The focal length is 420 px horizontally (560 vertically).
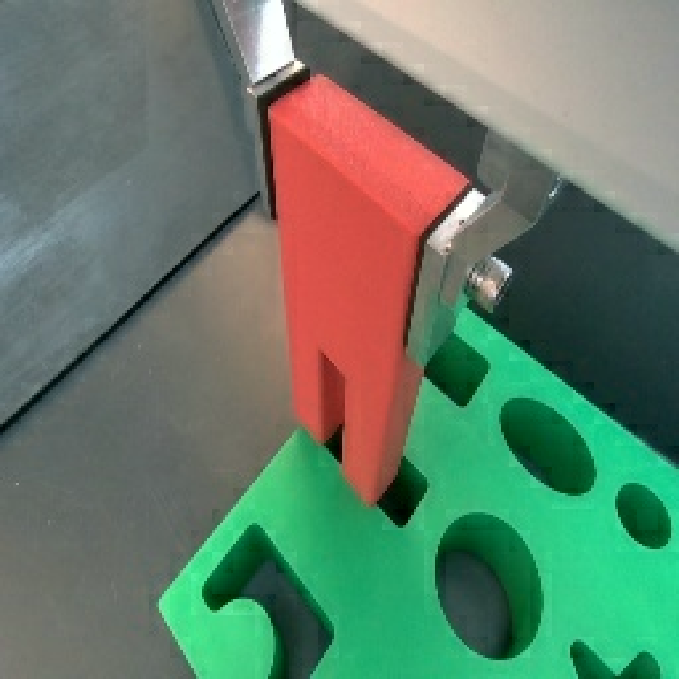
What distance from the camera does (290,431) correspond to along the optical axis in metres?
0.305

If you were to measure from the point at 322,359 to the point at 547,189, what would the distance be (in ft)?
0.389

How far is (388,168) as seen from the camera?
0.391ft

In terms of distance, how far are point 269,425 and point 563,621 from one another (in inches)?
7.88

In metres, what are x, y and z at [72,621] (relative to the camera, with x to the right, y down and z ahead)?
(-0.158, 0.130, 0.250)

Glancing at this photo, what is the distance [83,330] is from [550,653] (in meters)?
0.359

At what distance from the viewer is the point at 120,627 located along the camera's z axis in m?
0.248

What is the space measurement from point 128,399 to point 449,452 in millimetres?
242

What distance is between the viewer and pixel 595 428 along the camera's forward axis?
0.244m

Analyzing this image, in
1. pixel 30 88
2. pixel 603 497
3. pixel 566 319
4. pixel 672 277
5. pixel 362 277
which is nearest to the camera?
pixel 362 277

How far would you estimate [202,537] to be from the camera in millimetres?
271

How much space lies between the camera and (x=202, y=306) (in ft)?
1.189

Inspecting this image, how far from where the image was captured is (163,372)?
332mm

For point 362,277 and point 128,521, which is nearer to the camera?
point 362,277

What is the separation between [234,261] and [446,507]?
255 mm

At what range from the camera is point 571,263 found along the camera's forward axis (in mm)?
283

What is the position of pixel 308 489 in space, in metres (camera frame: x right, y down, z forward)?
(-0.013, 0.063, 0.233)

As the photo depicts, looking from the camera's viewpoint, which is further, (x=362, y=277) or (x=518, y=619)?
(x=518, y=619)

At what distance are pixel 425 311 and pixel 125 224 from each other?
32.4 cm

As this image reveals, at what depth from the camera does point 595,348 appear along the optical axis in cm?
29.1

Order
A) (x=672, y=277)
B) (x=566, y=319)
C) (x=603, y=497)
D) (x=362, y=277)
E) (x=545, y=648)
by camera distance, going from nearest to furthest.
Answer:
(x=362, y=277) → (x=545, y=648) → (x=603, y=497) → (x=672, y=277) → (x=566, y=319)

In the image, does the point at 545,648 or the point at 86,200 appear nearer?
the point at 545,648

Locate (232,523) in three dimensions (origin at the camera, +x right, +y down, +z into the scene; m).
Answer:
(-0.054, 0.075, 0.225)
